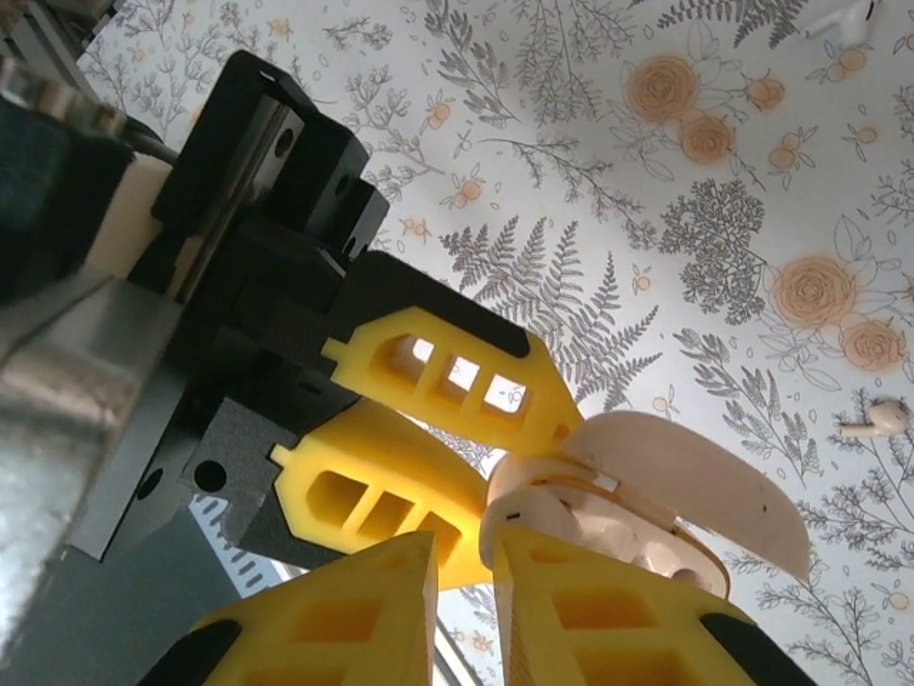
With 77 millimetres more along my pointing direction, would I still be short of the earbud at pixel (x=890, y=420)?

Yep.

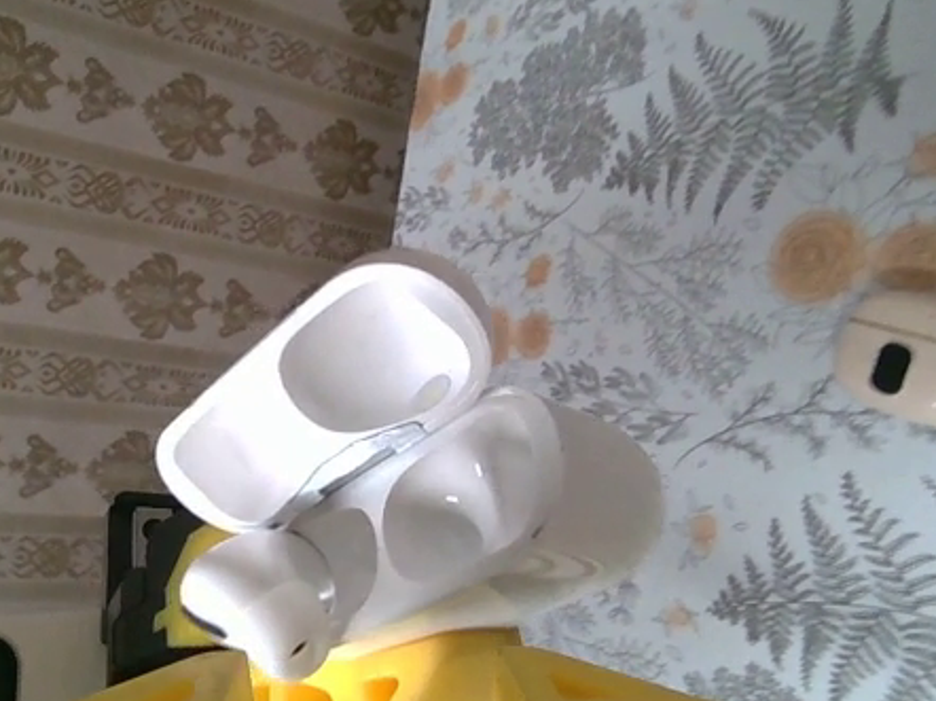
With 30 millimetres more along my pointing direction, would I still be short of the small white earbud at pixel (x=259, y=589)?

Nope.

